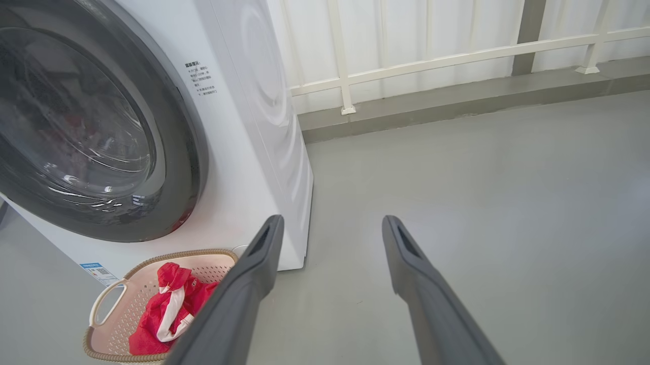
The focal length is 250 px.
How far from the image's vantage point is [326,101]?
1455 mm

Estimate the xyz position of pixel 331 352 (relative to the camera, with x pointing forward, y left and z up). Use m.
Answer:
(0.516, -0.017, -0.312)

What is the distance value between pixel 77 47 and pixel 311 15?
1.125m

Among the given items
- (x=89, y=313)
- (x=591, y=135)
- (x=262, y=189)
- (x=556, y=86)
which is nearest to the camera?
(x=262, y=189)

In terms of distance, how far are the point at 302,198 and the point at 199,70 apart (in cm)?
47.5

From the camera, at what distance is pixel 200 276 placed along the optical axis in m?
0.657

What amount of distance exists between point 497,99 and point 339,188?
0.939 meters

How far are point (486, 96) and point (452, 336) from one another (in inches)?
59.16

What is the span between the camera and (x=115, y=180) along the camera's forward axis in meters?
0.530

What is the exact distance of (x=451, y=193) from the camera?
32.74 inches

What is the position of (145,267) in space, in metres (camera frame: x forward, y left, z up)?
(0.625, 0.453, -0.163)

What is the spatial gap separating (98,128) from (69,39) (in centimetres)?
18.6

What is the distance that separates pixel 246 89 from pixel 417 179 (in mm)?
696

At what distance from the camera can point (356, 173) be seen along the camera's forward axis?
1.050 m

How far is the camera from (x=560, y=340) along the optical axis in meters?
0.443

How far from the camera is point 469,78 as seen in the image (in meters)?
1.408

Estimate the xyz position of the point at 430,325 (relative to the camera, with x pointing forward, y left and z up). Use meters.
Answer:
(0.064, -0.028, -0.032)

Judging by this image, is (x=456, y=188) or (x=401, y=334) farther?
(x=456, y=188)

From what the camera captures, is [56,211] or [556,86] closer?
[56,211]

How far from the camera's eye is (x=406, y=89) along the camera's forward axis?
1.456 metres

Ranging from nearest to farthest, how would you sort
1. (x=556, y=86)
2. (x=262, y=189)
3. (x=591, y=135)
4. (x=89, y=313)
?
(x=262, y=189)
(x=89, y=313)
(x=591, y=135)
(x=556, y=86)

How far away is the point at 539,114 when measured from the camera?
1136 millimetres

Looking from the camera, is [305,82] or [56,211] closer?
[56,211]
